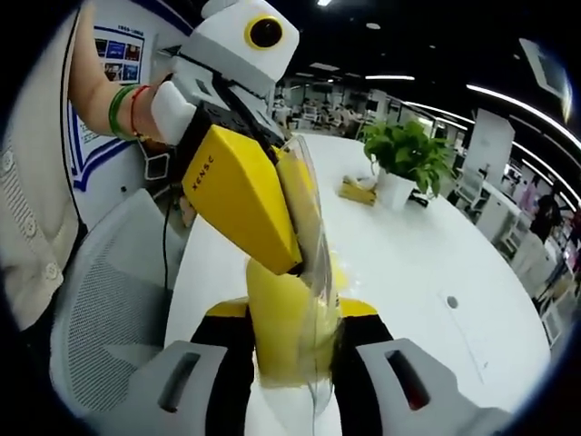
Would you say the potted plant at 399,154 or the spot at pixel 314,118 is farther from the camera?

The spot at pixel 314,118.

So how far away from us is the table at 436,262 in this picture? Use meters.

0.419 meters.

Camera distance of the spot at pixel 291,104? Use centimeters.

535.6 centimeters.

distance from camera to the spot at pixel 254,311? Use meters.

0.077 meters.

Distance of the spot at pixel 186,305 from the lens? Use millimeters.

272 millimeters.

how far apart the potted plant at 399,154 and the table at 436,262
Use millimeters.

336 millimeters.

